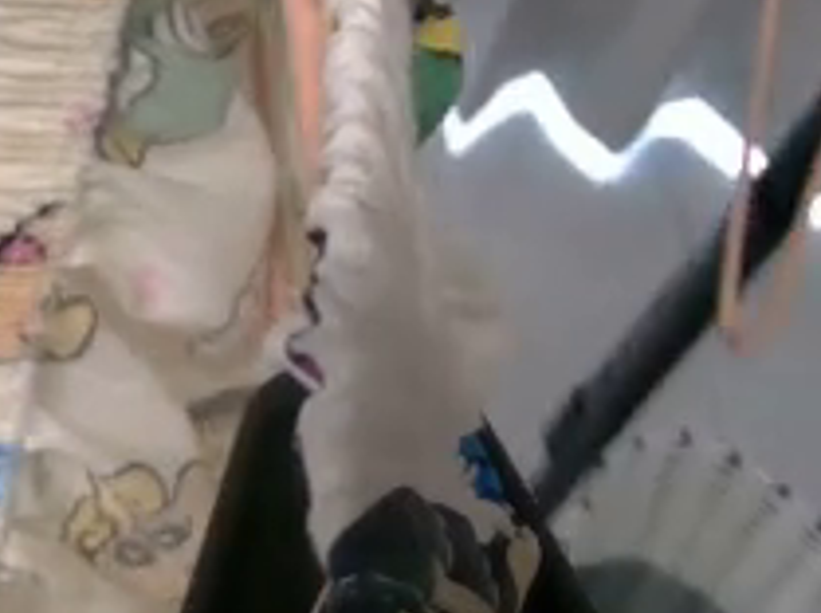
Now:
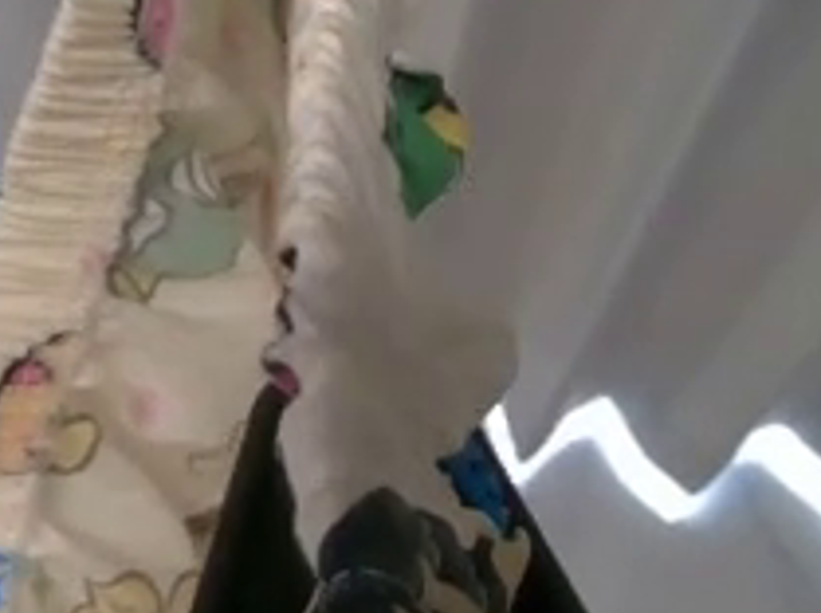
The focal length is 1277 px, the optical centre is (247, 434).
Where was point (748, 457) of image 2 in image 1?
[667, 126]
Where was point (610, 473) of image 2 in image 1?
[547, 143]
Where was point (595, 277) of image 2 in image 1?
out of view
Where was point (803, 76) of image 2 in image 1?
out of view
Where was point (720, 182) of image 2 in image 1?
out of view
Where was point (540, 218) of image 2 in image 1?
out of view
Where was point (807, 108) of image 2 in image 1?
out of view
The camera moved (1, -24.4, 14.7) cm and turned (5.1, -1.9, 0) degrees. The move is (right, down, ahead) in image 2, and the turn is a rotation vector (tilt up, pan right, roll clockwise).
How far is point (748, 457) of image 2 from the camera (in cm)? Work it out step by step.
In image 1: (667, 126)
Lens distortion: small
Without the rotation = (667, 126) rotated by (-5.1, 1.9, 0) degrees = (707, 241)
Parallax in y = 241 - 457 = -216 px
Pixels from centre = 241 - 434 = -193 px
Depth = (focal length * move down - pixels from centre * move ahead) / parallax = (1277 * (-24.4) - (-193) * 14.7) / (-216) = (-31158.8 - (-2837.1)) / (-216) = -28321.7 / (-216) = 131.1 cm
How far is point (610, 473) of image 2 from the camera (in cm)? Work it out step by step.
In image 1: (547, 143)
Lens distortion: small
Without the rotation = (547, 143) rotated by (-5.1, 1.9, 0) degrees = (587, 259)
Parallax in y = 259 - 473 = -214 px
Pixels from centre = 259 - 434 = -175 px
Depth = (focal length * move down - pixels from centre * move ahead) / parallax = (1277 * (-24.4) - (-175) * 14.7) / (-214) = (-31158.8 - (-2572.5)) / (-214) = -28586.3 / (-214) = 133.6 cm
